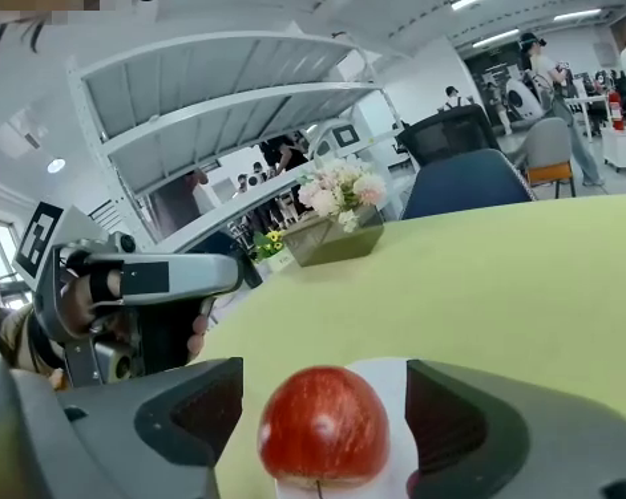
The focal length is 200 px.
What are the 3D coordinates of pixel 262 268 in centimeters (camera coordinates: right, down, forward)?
(-24.9, 9.3, 96.6)

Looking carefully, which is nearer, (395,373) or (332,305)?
(395,373)

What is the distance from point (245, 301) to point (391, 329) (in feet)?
1.360

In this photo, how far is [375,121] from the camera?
489.8cm

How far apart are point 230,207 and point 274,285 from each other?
16.63 inches

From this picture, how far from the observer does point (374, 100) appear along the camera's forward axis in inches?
180.43

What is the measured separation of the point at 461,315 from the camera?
6.69 inches

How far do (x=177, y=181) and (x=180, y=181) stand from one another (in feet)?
0.065

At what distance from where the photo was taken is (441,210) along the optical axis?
1.823 feet

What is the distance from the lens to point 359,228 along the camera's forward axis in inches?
14.71

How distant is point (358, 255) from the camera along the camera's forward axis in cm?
40.2

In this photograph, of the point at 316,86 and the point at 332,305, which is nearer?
the point at 332,305

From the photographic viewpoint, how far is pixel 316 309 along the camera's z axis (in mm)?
318

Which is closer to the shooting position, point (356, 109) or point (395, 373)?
point (395, 373)

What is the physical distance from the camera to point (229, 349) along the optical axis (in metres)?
0.339

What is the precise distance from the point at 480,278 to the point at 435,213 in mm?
445

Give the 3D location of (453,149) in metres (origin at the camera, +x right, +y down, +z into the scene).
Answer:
(0.669, -0.493, 0.796)
